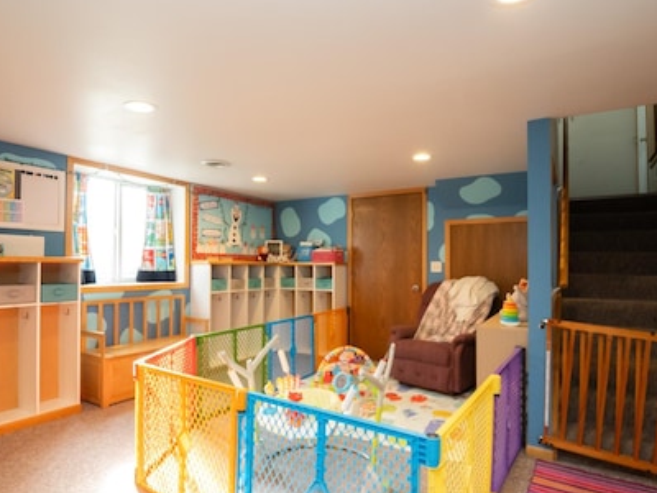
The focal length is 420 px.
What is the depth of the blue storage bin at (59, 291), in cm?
340.7
